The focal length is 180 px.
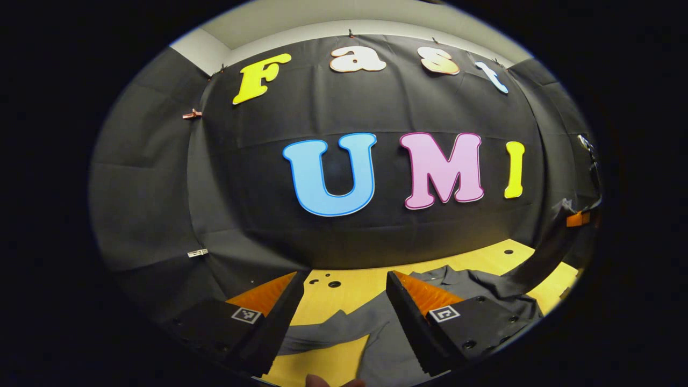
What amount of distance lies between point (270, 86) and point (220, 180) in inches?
20.48

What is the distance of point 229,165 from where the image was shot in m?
0.60

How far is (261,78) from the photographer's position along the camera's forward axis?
541 millimetres

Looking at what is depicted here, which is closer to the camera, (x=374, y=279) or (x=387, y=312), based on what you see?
(x=387, y=312)

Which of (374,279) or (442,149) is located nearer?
(442,149)

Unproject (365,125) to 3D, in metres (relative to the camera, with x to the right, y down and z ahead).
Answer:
(0.080, -0.288, 0.565)

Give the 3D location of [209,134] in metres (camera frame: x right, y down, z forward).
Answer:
(-0.629, -0.330, 0.575)

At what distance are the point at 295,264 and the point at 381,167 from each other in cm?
62.3

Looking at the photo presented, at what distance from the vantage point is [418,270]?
625mm

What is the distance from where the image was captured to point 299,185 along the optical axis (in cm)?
60.3

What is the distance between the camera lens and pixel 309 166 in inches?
23.32

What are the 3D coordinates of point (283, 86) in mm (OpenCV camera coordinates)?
(-250, -524, 548)

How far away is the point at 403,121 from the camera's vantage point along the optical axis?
547 mm

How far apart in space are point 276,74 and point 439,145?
2.545 feet

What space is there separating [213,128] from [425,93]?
94.3 cm

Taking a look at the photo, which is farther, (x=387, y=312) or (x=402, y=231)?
(x=402, y=231)

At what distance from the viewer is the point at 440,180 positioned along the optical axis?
0.56m

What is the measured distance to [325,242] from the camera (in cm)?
67.8

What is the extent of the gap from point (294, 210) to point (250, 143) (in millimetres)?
358

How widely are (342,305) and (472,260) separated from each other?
60.3 centimetres

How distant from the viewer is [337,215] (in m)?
0.62
